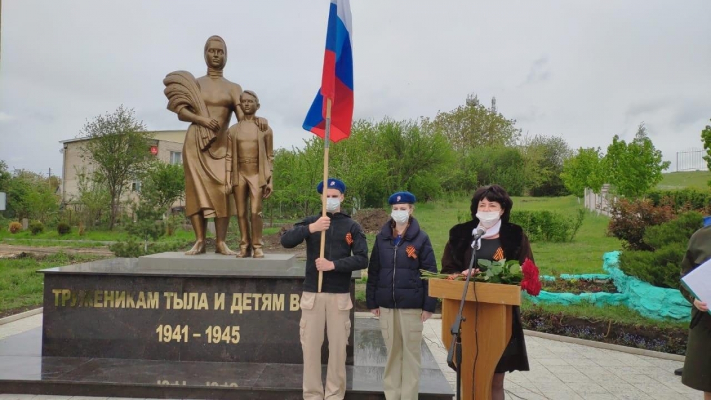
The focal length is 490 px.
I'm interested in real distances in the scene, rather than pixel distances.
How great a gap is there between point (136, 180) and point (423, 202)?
1602 centimetres

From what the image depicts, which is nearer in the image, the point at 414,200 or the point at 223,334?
the point at 414,200

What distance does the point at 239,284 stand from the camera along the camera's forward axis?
507 centimetres

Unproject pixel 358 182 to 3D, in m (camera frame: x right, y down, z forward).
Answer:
(0.14, -0.72, 20.47)

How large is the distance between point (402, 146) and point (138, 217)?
17124 mm

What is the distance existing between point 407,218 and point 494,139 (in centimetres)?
4440

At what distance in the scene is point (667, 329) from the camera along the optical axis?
645cm

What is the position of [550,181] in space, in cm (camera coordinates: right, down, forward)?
(1608, -150, 4091)

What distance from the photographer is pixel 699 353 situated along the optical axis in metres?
3.38

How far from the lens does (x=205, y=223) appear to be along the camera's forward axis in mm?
6066

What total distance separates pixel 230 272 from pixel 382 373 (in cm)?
188

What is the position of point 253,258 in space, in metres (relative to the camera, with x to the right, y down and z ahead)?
(-1.13, 0.65, 5.48)

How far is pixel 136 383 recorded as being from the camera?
429 centimetres

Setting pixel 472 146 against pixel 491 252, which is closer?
pixel 491 252

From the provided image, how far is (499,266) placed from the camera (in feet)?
9.82

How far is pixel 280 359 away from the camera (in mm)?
4996

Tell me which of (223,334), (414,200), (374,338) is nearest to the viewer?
(414,200)

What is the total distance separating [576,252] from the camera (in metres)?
14.0

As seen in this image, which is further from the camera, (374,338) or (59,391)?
(374,338)

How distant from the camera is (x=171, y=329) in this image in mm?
5031

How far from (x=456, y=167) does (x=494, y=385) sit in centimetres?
3239

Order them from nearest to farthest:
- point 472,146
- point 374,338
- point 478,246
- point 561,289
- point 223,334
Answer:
point 478,246, point 223,334, point 374,338, point 561,289, point 472,146

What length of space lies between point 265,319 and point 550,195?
3992 centimetres
